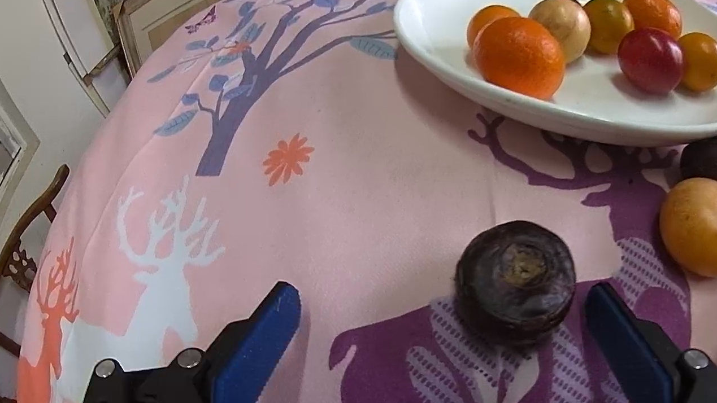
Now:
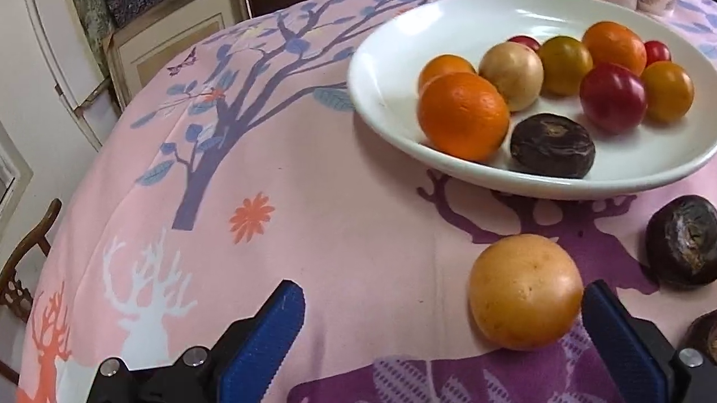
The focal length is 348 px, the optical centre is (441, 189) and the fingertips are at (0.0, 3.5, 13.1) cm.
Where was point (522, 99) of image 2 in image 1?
[571, 52]
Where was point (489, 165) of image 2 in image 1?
[552, 103]
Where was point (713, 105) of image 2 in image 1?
out of view
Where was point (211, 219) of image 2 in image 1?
[241, 163]
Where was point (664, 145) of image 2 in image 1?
[698, 109]
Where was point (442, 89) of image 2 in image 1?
[504, 30]
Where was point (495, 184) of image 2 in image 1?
[555, 123]
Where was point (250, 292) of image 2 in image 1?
[287, 236]
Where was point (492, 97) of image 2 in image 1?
[552, 42]
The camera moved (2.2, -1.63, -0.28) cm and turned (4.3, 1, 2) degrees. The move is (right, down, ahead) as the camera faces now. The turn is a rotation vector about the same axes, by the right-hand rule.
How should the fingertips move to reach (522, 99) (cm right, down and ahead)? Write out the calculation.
Same point in image 1: (571, 52)
Lens distortion: too large to triangulate
Depth by eye ≈ 18.6 cm
Right of the camera ≈ 4.5 cm
Down from the camera ≈ -5.0 cm
Offset = (right, down, depth) − fingertips = (4.5, -5.0, 18.6) − (0.0, 3.5, 13.1) = (4.5, -8.5, 5.5) cm
Between the fingers? no
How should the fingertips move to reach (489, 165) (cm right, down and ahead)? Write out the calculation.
Same point in image 1: (552, 103)
Lens distortion: too large to triangulate
Depth by eye ≈ 16.9 cm
Right of the camera = (x − centre x) × depth ÷ focal length = (489 − 441) × 16.9 ÷ 348 = 2.3 cm
Down from the camera = (y − centre y) × depth ÷ focal length = (165 − 189) × 16.9 ÷ 348 = -1.2 cm
Offset = (right, down, depth) − fingertips = (2.3, -1.2, 16.9) − (0.0, 3.5, 13.1) = (2.3, -4.7, 3.8) cm
Between the fingers? no
